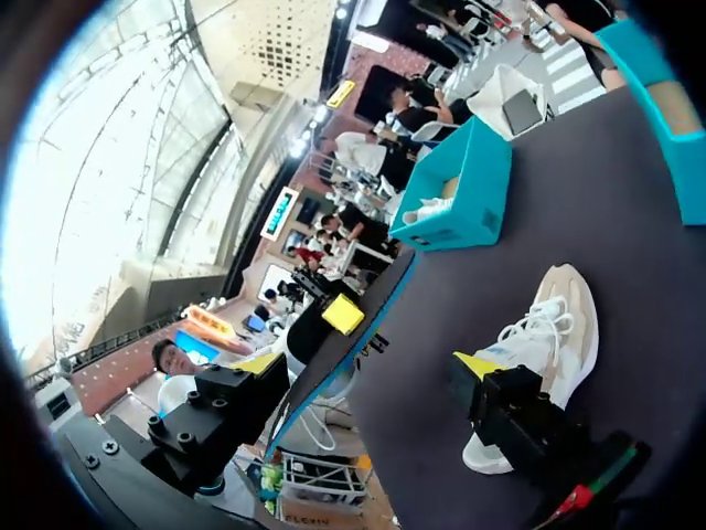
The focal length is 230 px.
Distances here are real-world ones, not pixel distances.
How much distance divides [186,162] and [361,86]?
4932 mm

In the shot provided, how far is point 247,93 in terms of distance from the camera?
13.808ft

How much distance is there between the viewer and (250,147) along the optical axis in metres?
5.214

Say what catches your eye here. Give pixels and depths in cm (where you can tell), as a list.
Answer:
- insole (573, 321)
- shoe (541, 337): 19.0 cm

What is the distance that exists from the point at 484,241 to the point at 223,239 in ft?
24.076

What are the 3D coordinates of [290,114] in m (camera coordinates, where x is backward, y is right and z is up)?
(-5.127, -2.182, 4.384)

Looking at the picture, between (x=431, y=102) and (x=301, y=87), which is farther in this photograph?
(x=301, y=87)

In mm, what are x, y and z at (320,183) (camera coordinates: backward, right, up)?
(-6563, -1465, 2651)

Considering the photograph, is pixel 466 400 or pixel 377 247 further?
pixel 377 247

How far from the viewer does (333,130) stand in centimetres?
564.3

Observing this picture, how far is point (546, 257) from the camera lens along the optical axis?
1.024 ft

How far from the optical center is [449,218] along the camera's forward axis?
0.450 metres

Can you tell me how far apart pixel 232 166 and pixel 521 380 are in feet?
23.371

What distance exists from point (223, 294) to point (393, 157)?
22.578 ft

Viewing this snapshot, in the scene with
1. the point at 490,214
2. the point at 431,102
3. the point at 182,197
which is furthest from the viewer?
the point at 182,197

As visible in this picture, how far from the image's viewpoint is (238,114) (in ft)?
14.723

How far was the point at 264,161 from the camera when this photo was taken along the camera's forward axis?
18.262 feet

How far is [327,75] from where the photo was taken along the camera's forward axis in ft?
15.216
